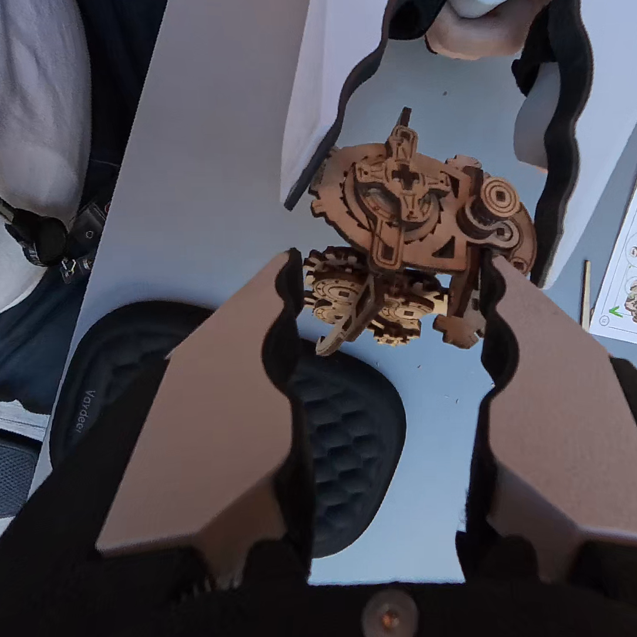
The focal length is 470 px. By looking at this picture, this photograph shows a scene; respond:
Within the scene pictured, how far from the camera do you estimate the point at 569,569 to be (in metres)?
0.062

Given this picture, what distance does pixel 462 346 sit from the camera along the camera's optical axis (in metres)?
0.143

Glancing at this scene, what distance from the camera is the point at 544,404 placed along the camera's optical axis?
0.076 m

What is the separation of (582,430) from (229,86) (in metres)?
0.236

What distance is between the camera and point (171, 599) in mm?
62

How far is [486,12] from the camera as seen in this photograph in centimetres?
17.3

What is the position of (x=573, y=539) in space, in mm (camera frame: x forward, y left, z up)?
(59, -34, -29)

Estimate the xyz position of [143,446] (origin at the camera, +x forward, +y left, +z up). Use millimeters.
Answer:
(81, 26, -20)

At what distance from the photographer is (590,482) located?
2.51 inches

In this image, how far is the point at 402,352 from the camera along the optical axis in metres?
0.276

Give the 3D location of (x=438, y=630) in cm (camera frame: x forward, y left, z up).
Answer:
(5.0, -1.3, -3.3)

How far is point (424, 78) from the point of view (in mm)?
238

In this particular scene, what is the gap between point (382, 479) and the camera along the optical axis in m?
0.277
